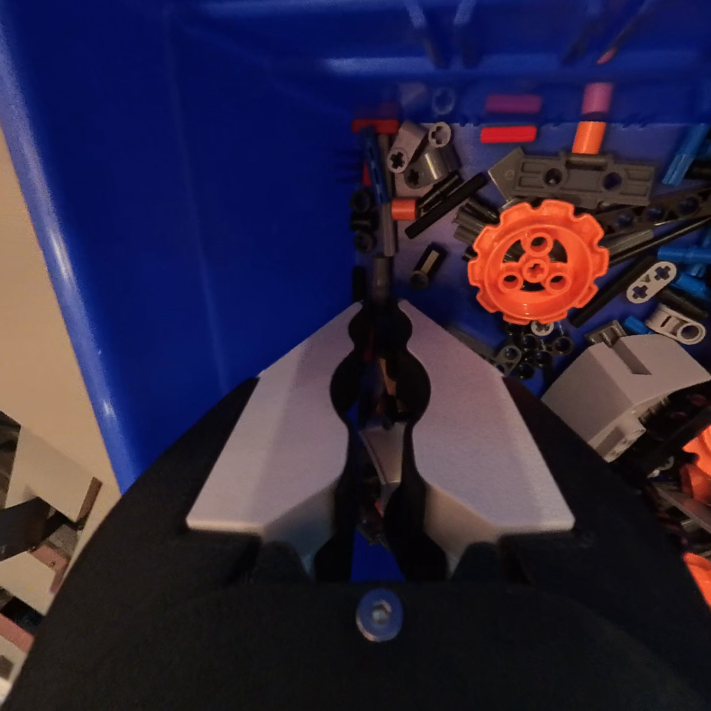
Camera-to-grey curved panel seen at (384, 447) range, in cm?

The depth is 15.7cm.

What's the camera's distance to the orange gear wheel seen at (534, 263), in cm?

That's 11.5cm.

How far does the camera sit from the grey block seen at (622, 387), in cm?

Somewhere near 10.9cm.

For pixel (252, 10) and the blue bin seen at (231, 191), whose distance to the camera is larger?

The blue bin seen at (231, 191), I'd say.

